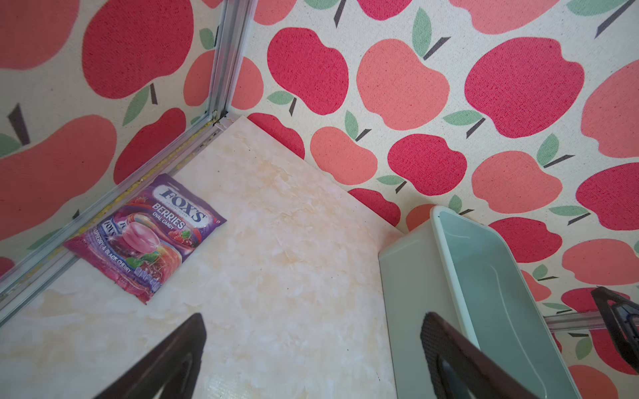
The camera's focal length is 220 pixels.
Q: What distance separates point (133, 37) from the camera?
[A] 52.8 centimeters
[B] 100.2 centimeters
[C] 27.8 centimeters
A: [C] 27.8 centimeters
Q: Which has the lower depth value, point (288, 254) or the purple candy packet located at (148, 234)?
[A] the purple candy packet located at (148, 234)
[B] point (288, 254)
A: [A] the purple candy packet located at (148, 234)
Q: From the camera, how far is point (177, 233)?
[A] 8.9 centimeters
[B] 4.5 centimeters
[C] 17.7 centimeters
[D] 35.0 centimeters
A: [D] 35.0 centimeters
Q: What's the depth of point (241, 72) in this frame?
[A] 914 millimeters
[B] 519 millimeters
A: [B] 519 millimeters
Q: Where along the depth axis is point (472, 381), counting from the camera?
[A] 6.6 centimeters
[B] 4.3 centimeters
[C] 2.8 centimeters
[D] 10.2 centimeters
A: [A] 6.6 centimeters
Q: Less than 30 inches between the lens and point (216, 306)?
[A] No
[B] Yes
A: [B] Yes
